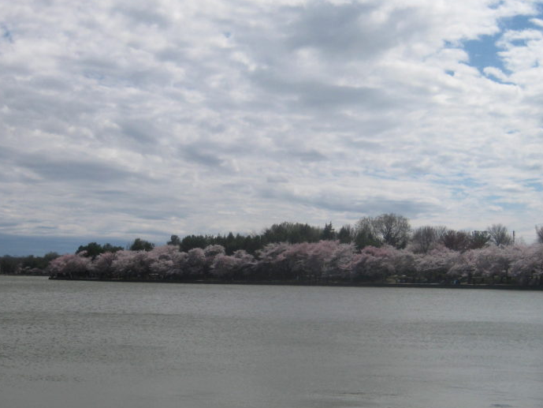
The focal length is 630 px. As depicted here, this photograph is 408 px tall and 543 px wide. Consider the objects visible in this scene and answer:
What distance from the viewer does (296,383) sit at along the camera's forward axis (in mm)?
12816

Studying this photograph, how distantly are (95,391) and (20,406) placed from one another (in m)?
1.68

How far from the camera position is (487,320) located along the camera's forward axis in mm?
31947

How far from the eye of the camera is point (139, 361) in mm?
15990

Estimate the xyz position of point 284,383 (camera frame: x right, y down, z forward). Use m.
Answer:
(0.26, 3.69, 12.89)

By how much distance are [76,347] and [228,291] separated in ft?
180

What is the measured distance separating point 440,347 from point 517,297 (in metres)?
44.7

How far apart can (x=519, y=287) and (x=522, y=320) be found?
50.9 meters

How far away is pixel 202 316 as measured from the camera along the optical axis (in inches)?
1314

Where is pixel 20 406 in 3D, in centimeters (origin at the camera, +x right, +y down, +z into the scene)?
(-416, 335, 1031)

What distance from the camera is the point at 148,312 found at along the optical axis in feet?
120

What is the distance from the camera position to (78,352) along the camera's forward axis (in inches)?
696

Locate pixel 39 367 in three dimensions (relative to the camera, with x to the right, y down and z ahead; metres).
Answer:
(-5.46, 3.85, 14.74)

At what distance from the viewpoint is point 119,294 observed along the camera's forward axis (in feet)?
205

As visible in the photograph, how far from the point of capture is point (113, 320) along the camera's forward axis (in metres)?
29.4

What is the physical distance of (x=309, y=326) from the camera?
26901 millimetres
